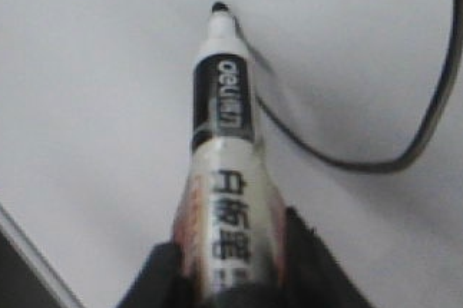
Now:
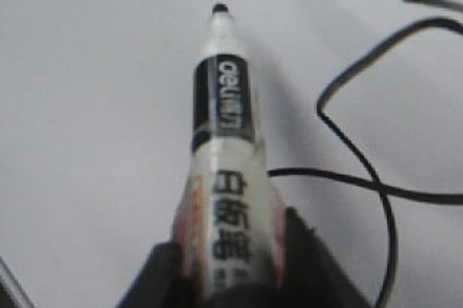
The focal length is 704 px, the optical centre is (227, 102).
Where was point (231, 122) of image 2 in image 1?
moved
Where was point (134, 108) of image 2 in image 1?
out of view
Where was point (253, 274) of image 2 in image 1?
on the gripper
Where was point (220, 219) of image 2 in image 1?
moved
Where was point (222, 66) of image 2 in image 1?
moved
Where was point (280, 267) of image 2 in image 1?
on the gripper
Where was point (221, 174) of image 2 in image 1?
moved
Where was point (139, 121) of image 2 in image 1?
out of view
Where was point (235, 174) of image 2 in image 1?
moved
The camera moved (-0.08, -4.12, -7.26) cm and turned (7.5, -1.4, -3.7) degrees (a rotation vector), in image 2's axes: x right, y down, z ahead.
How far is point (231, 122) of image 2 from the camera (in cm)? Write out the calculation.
In image 1: it moved, so can't triangulate
Estimated depth ≈ 14.4 cm
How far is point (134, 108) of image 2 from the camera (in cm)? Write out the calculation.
In image 1: out of view, so can't triangulate
Estimated depth ≈ 30.2 cm
